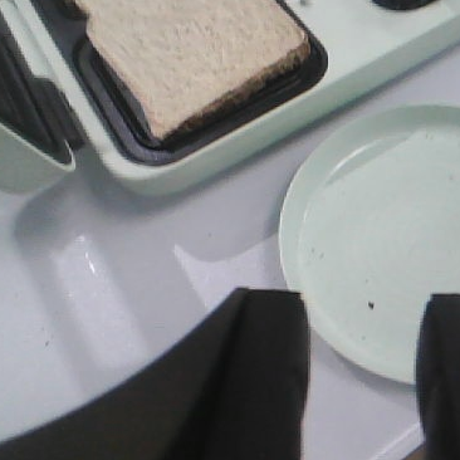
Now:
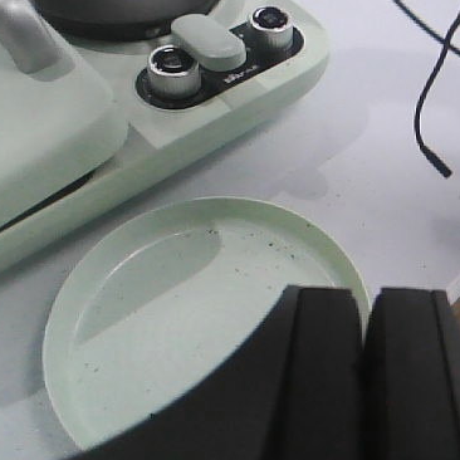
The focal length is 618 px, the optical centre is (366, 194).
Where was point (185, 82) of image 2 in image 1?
out of view
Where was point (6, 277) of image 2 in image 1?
[248, 164]
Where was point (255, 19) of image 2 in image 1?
out of view
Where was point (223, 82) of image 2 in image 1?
out of view
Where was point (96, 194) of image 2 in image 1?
[326, 93]
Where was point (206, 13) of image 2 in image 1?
out of view
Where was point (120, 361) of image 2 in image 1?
[341, 251]
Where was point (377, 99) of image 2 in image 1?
out of view
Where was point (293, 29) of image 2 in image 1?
out of view
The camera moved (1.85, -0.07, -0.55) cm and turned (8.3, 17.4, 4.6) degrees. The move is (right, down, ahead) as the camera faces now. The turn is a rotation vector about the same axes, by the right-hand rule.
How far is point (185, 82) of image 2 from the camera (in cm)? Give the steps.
Same point in image 1: out of view, so can't triangulate
Depth ~ 41.2 cm
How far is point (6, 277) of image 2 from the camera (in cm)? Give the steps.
Same point in image 1: (248, 164)
Lens distortion: too large to triangulate
Depth ~ 38.4 cm
